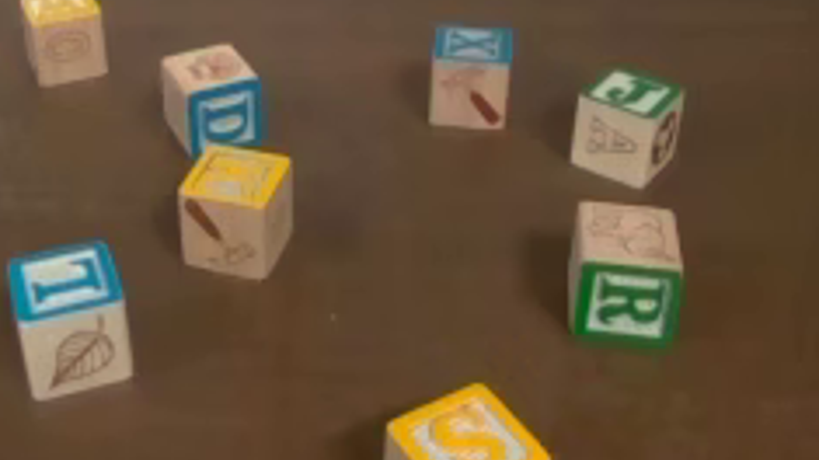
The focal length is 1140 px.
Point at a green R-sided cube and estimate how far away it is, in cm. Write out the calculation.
Location: (622, 280)
Endpoints: (621, 341), (631, 206)
Apparent span = √((631 − 621)² + (341 − 206)²) = 135 px
Actual span ≈ 4.1 cm
Depth = focal length × actual span ÷ apparent span = 1140 × 4.1 ÷ 135 = 34.6 cm
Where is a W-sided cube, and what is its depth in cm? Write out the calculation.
Location: (64, 290)
Endpoints: (57, 249), (87, 388)
Apparent span = √((87 − 57)² + (388 − 249)²) = 142 px
Actual span ≈ 4.1 cm
Depth = focal length × actual span ÷ apparent span = 1140 × 4.1 ÷ 142 = 32.9 cm
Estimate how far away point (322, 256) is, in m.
0.384
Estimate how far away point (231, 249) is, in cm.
37.2
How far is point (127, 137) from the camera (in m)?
0.452
